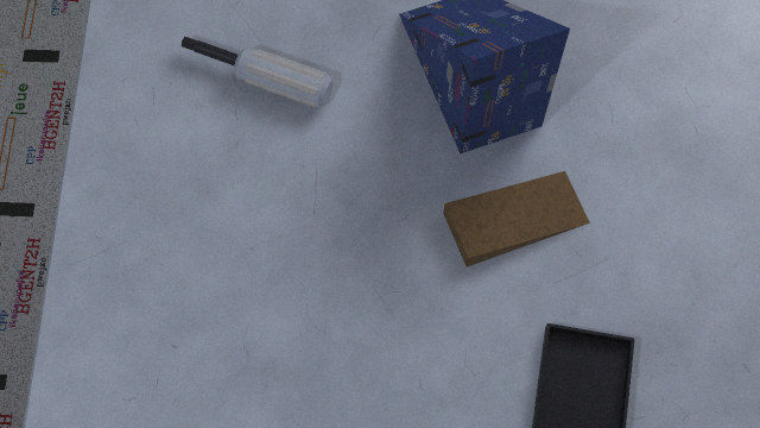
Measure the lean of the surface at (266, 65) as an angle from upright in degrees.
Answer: 82
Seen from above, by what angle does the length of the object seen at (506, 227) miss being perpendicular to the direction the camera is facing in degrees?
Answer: 21
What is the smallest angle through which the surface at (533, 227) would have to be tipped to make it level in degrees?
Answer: 11
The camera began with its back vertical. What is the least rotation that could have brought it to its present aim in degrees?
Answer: 67
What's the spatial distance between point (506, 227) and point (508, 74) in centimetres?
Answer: 11
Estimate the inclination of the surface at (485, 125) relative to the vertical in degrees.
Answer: 0
